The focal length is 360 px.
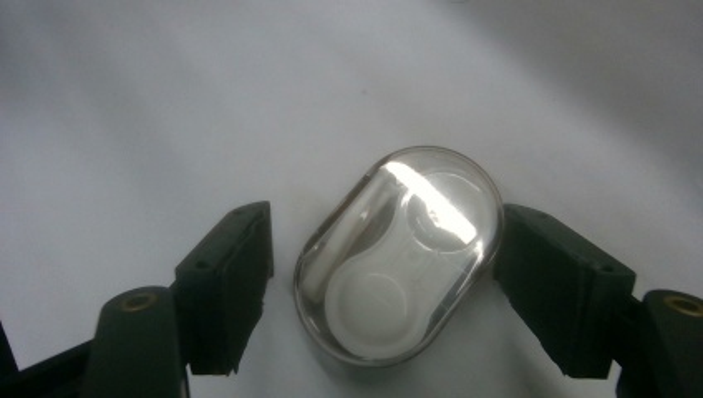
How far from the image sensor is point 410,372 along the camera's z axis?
0.101 meters

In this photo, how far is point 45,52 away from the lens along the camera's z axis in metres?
0.156

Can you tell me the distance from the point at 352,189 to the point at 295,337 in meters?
0.047

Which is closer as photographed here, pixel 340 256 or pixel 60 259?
pixel 340 256

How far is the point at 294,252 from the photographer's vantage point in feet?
0.380

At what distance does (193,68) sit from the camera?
14.5 cm

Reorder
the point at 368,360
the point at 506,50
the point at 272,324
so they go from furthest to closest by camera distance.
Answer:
the point at 506,50 > the point at 272,324 > the point at 368,360

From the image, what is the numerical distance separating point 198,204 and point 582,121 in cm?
13.4

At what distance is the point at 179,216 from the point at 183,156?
23 millimetres

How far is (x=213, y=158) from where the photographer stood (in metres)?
0.130

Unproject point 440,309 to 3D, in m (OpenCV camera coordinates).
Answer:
(0.022, 0.027, 0.089)

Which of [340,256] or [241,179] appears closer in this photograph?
[340,256]

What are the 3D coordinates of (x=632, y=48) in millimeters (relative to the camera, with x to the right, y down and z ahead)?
(100, -53, 127)

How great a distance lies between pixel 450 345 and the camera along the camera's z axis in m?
0.102

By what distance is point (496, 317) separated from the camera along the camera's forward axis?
0.103 metres

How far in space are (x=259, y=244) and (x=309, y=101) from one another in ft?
0.221

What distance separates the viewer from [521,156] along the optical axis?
0.118 meters
